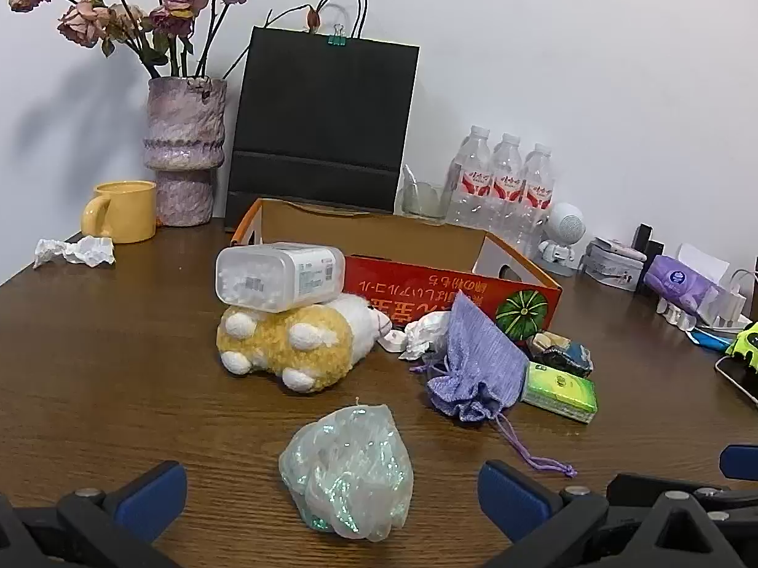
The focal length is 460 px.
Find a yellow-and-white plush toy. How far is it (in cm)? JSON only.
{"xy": [293, 339], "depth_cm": 30.8}
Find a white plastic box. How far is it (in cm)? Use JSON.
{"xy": [281, 278], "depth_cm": 29.9}
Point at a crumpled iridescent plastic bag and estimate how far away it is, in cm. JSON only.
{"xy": [348, 474], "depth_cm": 20.5}
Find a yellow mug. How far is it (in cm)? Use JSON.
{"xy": [124, 210], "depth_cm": 56.7}
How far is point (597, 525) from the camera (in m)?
0.080
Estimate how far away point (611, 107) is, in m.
0.692
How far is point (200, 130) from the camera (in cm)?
61.0
